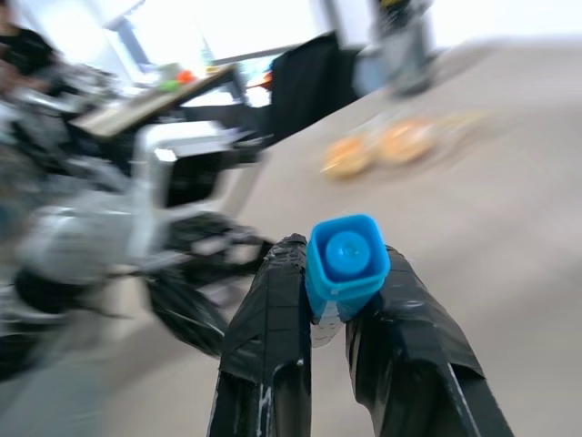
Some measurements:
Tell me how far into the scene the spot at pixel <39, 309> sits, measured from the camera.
28.5 centimeters
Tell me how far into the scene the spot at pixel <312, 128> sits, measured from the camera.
68.5 centimeters
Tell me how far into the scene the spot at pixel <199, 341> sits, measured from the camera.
16.0 centimeters
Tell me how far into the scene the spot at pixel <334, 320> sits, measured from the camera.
7.6 centimeters
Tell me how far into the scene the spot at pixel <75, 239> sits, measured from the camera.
26.5 centimeters
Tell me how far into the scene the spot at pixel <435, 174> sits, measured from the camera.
41.0 centimeters
